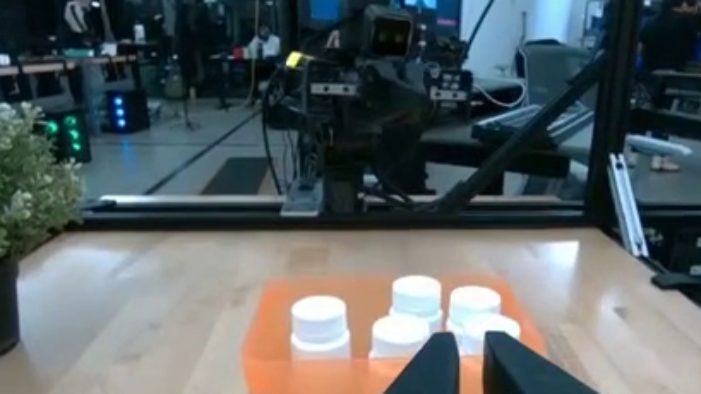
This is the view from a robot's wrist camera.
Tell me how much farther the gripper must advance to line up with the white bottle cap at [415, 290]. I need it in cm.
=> 26.4
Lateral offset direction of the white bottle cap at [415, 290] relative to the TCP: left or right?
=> left
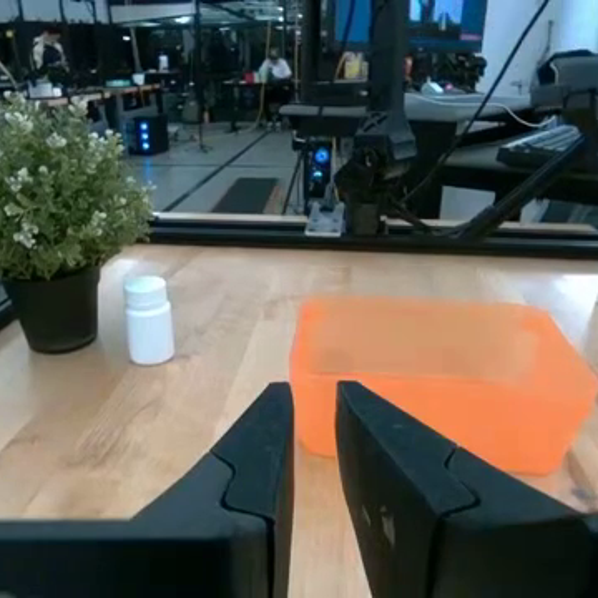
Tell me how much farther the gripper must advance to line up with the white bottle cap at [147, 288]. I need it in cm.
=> 32.4
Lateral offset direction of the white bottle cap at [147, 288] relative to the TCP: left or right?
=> left
